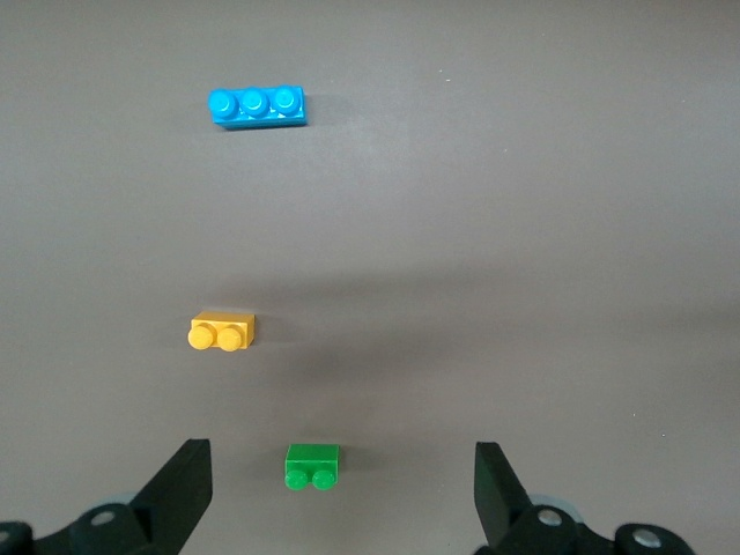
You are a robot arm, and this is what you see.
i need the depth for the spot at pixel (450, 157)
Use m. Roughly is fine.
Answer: 0.51 m
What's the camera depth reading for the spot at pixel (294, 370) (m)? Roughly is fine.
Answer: 0.55 m
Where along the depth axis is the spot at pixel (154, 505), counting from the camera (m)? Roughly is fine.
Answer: 0.11 m
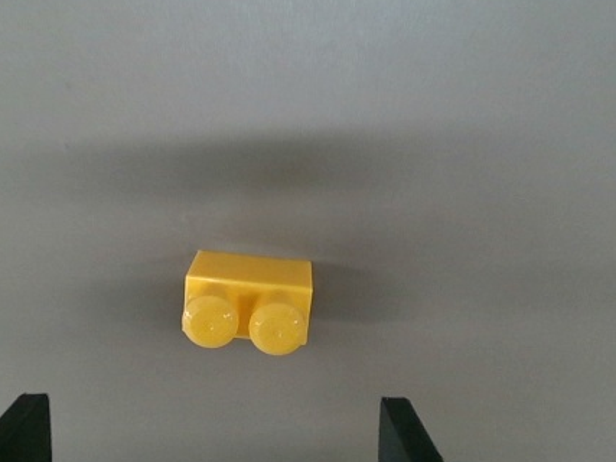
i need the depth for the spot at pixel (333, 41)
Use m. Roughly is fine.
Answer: 0.27 m
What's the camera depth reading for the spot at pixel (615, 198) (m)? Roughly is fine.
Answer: 0.30 m
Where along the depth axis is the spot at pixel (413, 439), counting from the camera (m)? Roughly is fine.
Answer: 0.13 m
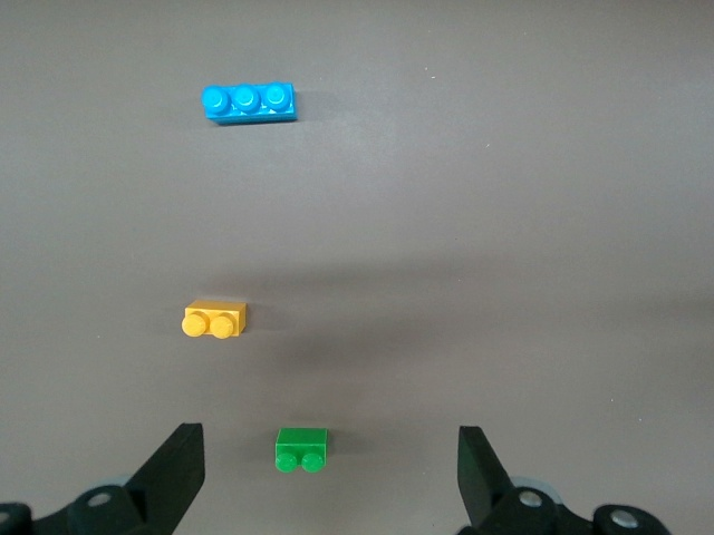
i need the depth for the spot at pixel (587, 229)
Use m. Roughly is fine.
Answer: 0.54 m
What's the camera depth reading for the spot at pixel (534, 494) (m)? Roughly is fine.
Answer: 0.10 m
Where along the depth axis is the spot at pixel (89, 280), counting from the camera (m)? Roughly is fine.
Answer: 0.52 m
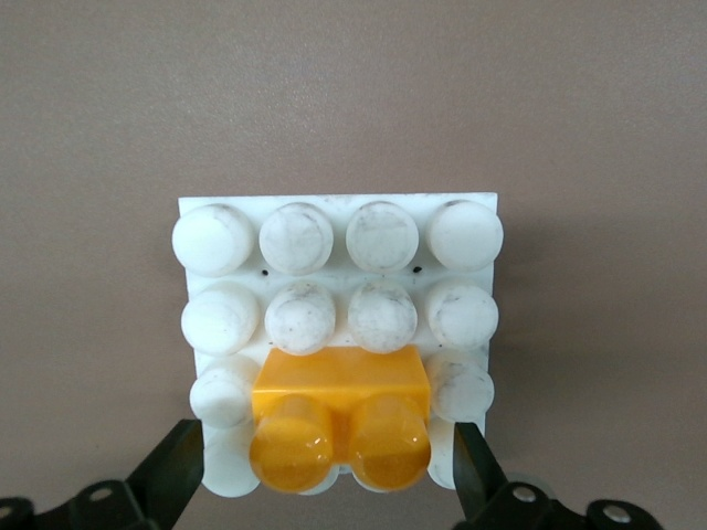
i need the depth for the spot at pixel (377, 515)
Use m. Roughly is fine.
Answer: 0.21 m
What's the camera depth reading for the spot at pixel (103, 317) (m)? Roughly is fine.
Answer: 0.19 m
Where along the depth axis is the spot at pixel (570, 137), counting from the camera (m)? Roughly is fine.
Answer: 0.17 m
